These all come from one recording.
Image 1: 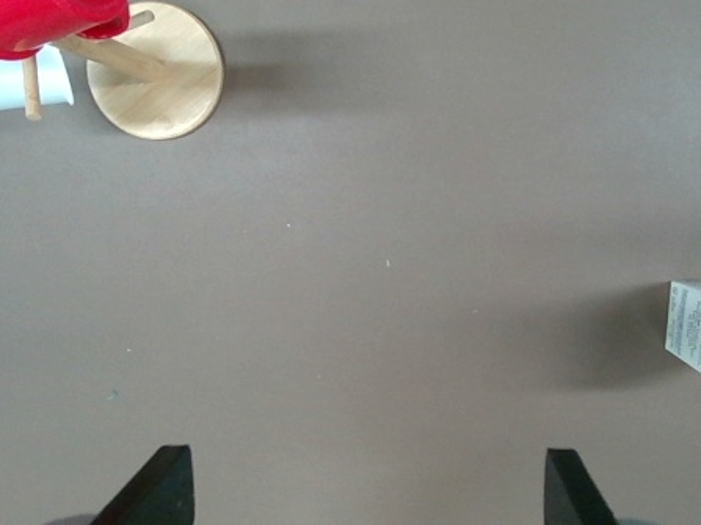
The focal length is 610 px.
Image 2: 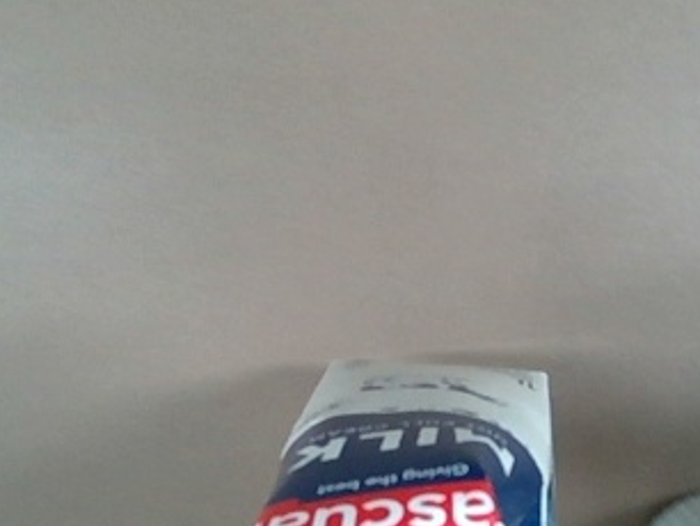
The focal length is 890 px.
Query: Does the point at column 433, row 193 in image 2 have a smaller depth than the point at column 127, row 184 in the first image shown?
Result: Yes.
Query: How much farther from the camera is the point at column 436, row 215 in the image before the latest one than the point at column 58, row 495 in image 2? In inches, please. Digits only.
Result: 8.5
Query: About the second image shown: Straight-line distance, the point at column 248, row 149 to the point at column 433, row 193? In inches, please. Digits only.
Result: 2.9
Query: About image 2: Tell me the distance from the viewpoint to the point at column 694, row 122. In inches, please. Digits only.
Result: 13.9
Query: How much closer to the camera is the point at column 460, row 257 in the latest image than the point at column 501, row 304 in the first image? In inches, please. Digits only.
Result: 9.2
